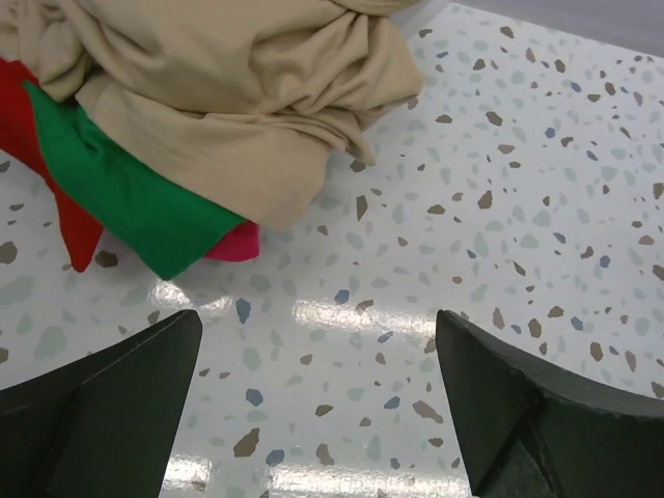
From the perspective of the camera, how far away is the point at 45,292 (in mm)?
327

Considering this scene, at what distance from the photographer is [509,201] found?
43.1 cm

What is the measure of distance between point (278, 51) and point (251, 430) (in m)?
0.283

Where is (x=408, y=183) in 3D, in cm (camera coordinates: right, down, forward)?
(7.1, -7.1, 41.3)

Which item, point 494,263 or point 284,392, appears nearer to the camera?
point 284,392

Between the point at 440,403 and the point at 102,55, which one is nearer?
the point at 102,55

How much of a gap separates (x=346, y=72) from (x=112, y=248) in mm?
246

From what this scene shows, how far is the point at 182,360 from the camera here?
0.428ft

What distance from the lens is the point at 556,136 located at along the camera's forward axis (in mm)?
465

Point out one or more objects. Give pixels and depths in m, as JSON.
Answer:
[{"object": "t-shirts", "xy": [240, 115], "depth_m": 0.249}]

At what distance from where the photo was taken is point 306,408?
343mm

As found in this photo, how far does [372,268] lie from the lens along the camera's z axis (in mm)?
384

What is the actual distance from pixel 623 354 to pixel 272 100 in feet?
1.382

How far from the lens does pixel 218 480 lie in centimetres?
31.7

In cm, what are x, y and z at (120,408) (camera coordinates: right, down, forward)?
(-5.0, 3.6, 9.3)

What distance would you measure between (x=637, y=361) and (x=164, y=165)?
477 millimetres

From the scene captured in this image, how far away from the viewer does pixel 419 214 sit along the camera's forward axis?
40.8 cm

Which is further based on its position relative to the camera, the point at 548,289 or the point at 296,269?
the point at 548,289
